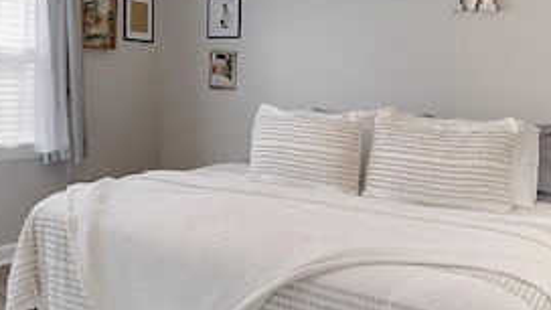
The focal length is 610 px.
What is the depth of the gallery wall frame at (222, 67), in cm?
452.3
